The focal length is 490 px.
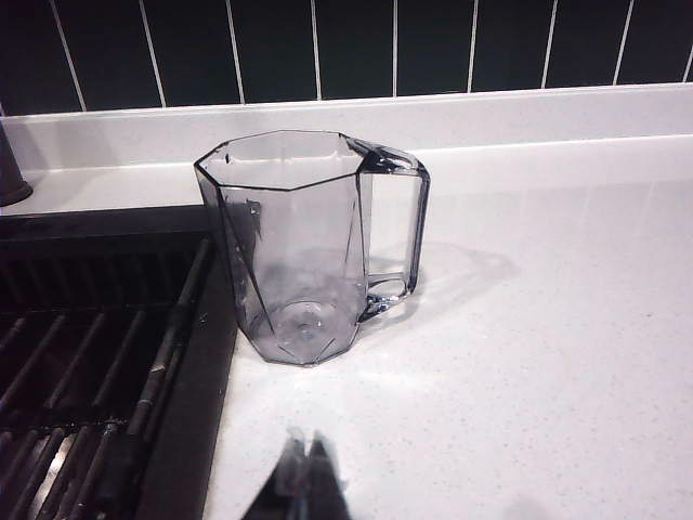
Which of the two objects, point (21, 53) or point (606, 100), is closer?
point (21, 53)

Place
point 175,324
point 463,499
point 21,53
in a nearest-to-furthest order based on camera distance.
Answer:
point 463,499 → point 175,324 → point 21,53

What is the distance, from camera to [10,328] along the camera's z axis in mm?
385

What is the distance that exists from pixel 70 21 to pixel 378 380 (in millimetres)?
437

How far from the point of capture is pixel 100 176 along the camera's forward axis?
0.49 meters

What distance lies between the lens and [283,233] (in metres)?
0.21

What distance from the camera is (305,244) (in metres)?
0.21

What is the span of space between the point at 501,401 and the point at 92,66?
18.45 inches

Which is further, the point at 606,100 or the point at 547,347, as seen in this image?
the point at 606,100

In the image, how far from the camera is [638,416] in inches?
8.66

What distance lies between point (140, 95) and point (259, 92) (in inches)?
4.57

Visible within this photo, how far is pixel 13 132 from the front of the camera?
48.2 cm

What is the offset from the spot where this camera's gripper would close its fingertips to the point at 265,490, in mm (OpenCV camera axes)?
(-26, 55, 101)

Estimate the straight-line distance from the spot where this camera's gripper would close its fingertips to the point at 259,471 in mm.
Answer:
123

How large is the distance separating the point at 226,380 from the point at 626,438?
183mm

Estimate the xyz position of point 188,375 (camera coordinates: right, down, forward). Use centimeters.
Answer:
(-8.1, 5.8, 24.4)

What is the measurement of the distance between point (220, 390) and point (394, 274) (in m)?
0.13

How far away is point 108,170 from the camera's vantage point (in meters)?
0.50

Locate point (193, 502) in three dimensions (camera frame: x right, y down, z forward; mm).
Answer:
(-60, 92, 187)

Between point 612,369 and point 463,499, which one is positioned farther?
point 612,369

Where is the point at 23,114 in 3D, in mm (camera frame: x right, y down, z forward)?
(-325, -142, 487)

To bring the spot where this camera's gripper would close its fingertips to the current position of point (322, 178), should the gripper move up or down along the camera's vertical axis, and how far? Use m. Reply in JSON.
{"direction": "up", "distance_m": 0.078}

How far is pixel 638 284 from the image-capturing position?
30.7 centimetres

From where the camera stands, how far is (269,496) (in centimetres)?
7.9

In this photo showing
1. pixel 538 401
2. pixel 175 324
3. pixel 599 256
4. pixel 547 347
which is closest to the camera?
pixel 538 401

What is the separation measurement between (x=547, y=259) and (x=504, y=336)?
93 mm

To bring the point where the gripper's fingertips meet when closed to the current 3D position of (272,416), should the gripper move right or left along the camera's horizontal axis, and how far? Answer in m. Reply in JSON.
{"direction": "left", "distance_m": 0.028}
